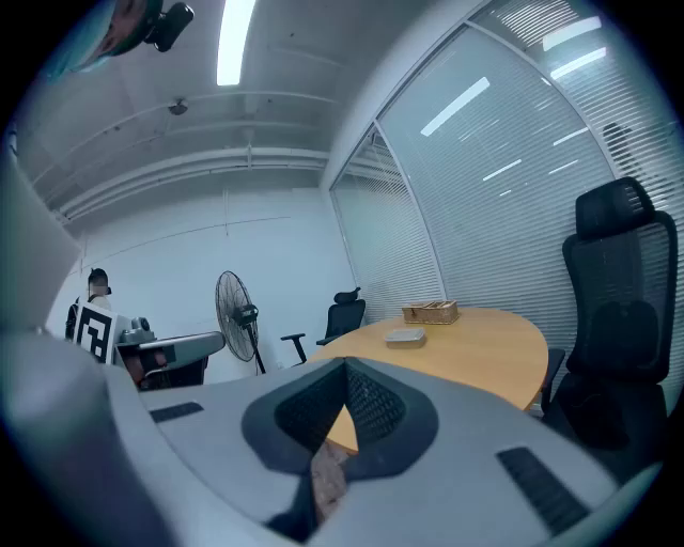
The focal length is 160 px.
please estimate depth for the table at (470,347)
(in metres) No need to be exact. Number only.
Answer: 0.5
What depth would a depth sensor at the camera report for the surface at (379,287)? (in metres) No need to be exact. Number only.
Answer: 1.6
Would you say the surface at (395,248) lies more than 2 metres from where the camera is? Reply YES or NO.
Answer: NO
Does the surface at (483,285) sit beyond the 0.3 metres mark from the camera? Reply YES or NO.
Answer: YES
From where this photo was taken, how far away is the surface at (262,191)? (in metres) No need to be exact. Number only.
Answer: 2.0
the surface at (230,328) vs the surface at (264,224), which is further away
Answer: surface at (264,224)
